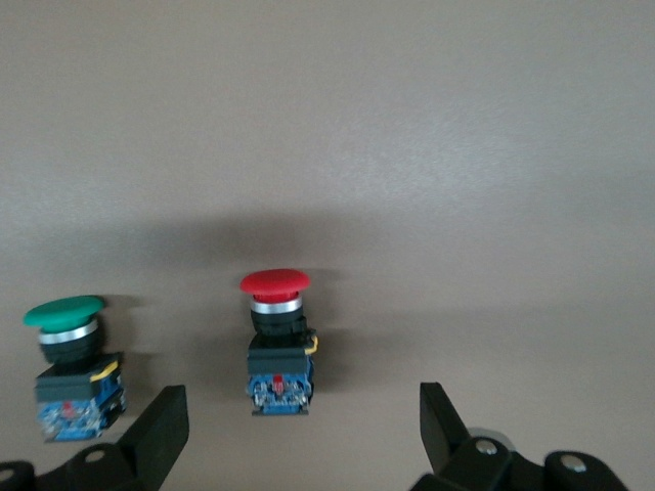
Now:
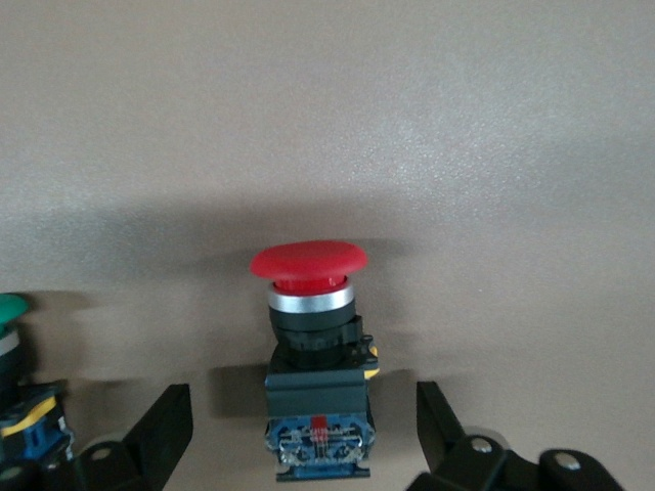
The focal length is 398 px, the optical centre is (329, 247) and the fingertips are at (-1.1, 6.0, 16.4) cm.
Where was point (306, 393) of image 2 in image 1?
[270, 361]
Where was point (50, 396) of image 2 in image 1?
[114, 360]
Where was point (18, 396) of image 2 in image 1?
[97, 359]
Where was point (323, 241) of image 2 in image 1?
[285, 269]
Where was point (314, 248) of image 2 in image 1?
[279, 274]
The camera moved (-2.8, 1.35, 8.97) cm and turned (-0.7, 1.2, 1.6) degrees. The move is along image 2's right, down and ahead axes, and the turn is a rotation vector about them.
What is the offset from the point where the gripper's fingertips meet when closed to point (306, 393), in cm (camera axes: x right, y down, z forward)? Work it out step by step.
Same point in image 1: (270, 361)
Lens distortion: small
Corrected for the turn = (270, 361) rotated by (0.7, -1.2, -1.6) degrees = (265, 358)
Shift in x = 265 - 306 = -41 px
Pixels from centre = 265 - 329 = -64 px
Depth = (focal length · move right - pixels from centre · move ahead) / shift = (398 · (-2.8) - (-64) · 8.97) / (-41) = (-1114.4 - (-574.08)) / (-41) = -540.32 / (-41) = 13.2 cm
Right of the camera = (x - centre x) · depth / focal length = (306 - 329) · 13.2 / 398 = -0.8 cm
Down from the camera = (y - centre y) · depth / focal length = (393 - 247) · 13.2 / 398 = 4.8 cm
Offset = (right, down, depth) - fingertips = (-0.8, 4.8, 13.2) - (-1.1, 6.0, 16.4) = (0.3, -1.2, -3.2) cm
Between the fingers? maybe
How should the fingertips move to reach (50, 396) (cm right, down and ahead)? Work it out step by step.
Same point in image 1: (114, 360)
Lens distortion: small
Corrected for the turn = (114, 360) rotated by (0.7, -1.2, -1.6) degrees = (107, 362)
Shift in x = 107 - 50 = 57 px
Pixels from centre = 107 - 329 = -222 px
Depth = (focal length · move right - pixels from centre · move ahead) / shift = (398 · (-2.8) - (-222) · 8.97) / 57 = (-1114.4 - (-1991.34)) / 57 = 876.94 / 57 = 15.4 cm
Right of the camera ≈ -11.0 cm
Down from the camera ≈ 5.9 cm
Offset = (right, down, depth) - fingertips = (-11.0, 5.9, 15.4) - (-1.1, 6.0, 16.4) = (-9.9, -0.1, -1.0) cm
Between the fingers? no
